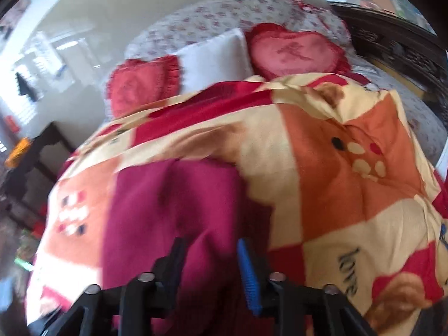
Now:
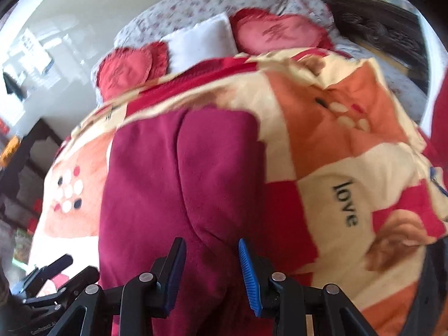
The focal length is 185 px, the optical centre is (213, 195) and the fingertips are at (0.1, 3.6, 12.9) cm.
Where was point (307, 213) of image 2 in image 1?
[307, 279]
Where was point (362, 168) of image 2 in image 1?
[372, 234]
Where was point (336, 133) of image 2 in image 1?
[351, 191]
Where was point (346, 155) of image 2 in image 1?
[358, 218]
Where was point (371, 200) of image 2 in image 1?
[375, 268]
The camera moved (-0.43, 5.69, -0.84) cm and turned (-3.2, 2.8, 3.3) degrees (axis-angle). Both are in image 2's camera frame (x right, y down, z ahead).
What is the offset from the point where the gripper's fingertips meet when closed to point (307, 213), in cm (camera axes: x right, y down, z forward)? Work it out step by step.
Match in image 1: (307, 279)
Lens distortion: too large to triangulate
Estimated depth ≈ 18.1 cm
Right of the camera ≈ 10.2 cm
Down from the camera ≈ 2.0 cm
Offset = (right, down, depth) - fingertips = (10.2, 2.0, 18.1) - (0.1, 3.6, 12.9) = (10.1, -1.6, 5.2) cm
Between the fingers? no
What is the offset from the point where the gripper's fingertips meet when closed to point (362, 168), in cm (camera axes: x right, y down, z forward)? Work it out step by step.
Match in image 1: (372, 234)
Lens distortion: too large to triangulate
Estimated depth ≈ 16.5 cm
Right of the camera ≈ 17.8 cm
Down from the camera ≈ -3.2 cm
Offset = (right, down, depth) - fingertips = (17.8, -3.2, 16.5) - (0.1, 3.6, 12.9) = (17.7, -6.8, 3.6) cm
Between the fingers? no
